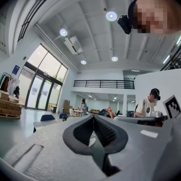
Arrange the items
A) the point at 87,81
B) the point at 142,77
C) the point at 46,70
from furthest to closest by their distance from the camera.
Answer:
the point at 87,81 → the point at 46,70 → the point at 142,77

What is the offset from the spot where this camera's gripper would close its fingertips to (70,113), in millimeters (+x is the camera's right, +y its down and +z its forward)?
(-1082, 1193, 2583)

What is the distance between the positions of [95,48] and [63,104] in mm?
5947

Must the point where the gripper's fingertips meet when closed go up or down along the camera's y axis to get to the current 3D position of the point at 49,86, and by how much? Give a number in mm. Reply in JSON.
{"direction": "up", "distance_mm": 369}

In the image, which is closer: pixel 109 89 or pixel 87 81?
pixel 109 89

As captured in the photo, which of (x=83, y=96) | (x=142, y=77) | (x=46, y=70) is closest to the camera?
(x=142, y=77)

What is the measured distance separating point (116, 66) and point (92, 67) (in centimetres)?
262.7

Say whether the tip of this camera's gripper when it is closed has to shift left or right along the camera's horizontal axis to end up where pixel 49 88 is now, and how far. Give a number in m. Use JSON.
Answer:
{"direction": "left", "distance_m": 3.302}

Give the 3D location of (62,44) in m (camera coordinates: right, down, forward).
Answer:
(-2.530, -3.983, 3.554)

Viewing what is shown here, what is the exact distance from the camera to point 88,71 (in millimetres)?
5822

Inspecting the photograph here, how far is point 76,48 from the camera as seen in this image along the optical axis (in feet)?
10.54

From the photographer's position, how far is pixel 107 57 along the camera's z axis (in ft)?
16.31

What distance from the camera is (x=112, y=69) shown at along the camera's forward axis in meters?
4.92

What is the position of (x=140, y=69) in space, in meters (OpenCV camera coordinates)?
(5.102, -2.203, 3.914)

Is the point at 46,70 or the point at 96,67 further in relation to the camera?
the point at 96,67

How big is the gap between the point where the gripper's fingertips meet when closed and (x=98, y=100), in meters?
8.88

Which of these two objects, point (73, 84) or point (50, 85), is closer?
point (50, 85)

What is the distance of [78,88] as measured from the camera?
5.49 m

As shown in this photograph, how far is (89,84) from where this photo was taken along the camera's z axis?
5.36 metres

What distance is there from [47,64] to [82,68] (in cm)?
384.8

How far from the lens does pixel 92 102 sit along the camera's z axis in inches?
351.21

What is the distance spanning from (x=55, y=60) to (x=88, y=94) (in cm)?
487.5

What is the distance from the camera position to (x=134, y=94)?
3491 millimetres

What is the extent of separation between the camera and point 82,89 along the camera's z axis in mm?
5310

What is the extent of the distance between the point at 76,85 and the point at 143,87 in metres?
6.07

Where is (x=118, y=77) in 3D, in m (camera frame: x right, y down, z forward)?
(2.586, -1.216, 4.544)

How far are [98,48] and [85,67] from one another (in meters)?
2.55
